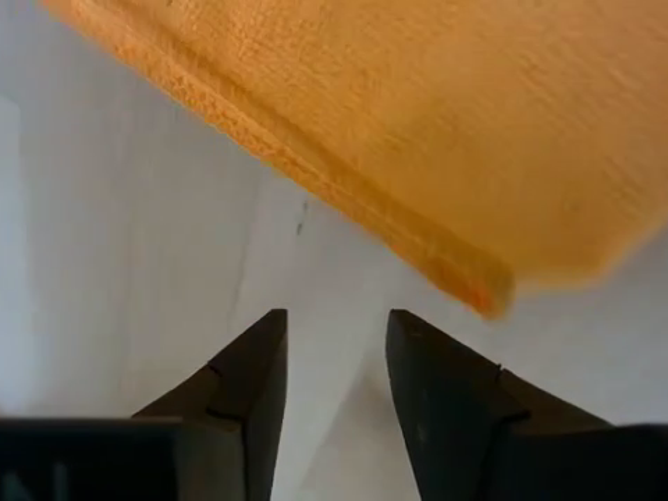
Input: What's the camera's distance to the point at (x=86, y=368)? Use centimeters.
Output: Around 20.1 centimeters.
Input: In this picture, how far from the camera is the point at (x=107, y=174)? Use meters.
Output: 0.145 meters or so.
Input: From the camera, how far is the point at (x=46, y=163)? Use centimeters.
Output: The point at (x=46, y=163) sits about 15.2 centimeters away.
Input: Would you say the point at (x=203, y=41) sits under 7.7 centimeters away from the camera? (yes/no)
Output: no
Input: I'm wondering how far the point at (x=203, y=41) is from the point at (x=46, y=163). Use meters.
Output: Around 0.081 meters.
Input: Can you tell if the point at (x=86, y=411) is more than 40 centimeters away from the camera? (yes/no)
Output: no
